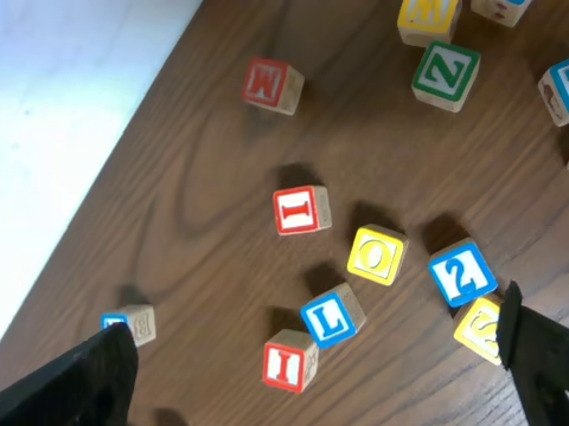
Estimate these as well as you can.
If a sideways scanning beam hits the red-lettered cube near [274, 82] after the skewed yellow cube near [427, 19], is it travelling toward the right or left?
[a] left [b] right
[a]
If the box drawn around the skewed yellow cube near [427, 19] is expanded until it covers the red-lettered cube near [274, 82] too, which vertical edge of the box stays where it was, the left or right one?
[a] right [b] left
[a]
